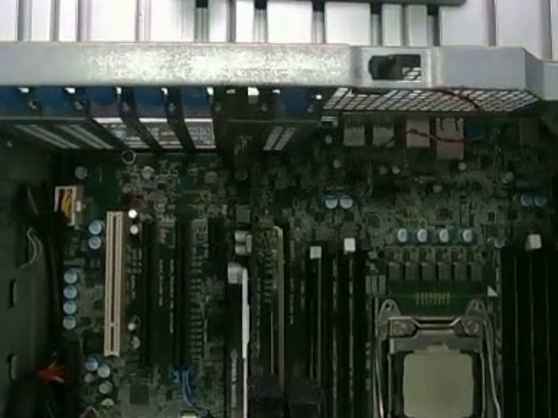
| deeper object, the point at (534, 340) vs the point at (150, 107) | the point at (534, 340) |
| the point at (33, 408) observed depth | 11.1 inches |
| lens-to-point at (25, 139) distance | 11.4 inches |
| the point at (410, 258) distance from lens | 14.4 inches |
